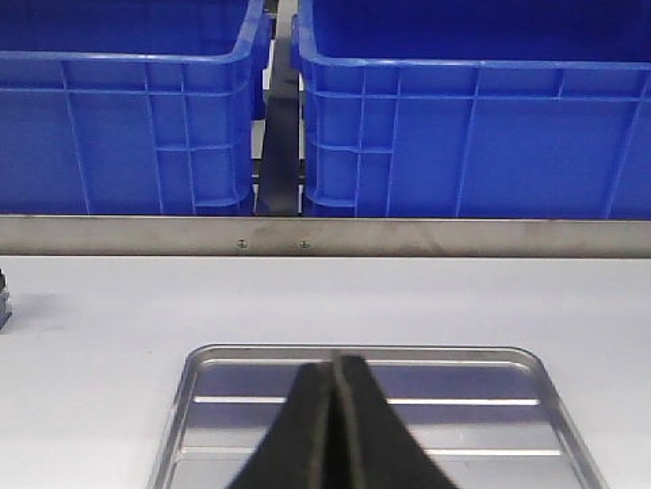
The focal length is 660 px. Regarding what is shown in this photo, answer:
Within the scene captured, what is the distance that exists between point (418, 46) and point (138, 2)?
344 mm

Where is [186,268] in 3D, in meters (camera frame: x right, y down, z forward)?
(-0.121, 0.021, 0.579)

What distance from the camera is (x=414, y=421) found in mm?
406

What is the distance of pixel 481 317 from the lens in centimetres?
51.9

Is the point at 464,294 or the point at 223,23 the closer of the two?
the point at 464,294

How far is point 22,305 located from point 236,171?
0.669 feet

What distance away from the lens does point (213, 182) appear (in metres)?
0.587

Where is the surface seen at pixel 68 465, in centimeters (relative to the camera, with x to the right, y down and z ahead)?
(-14.2, 12.1, 37.2)

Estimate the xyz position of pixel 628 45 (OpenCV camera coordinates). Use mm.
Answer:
(370, -243, 819)

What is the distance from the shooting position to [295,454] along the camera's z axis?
0.084 metres

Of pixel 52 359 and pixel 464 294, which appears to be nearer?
pixel 52 359

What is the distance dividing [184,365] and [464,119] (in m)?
0.300

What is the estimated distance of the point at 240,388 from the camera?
0.432 meters

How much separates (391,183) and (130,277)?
0.240 m

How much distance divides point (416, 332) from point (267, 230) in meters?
0.178

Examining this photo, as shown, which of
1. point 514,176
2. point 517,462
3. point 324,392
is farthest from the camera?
point 514,176

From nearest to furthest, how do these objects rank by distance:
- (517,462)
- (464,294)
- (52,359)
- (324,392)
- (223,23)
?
(324,392) < (517,462) < (52,359) < (464,294) < (223,23)

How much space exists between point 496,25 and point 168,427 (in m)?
0.642

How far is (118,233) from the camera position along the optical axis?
0.601 m

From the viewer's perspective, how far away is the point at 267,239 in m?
0.607

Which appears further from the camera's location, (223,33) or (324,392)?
(223,33)

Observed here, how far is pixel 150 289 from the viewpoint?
1.794 ft

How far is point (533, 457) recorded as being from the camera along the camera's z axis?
38.2 cm
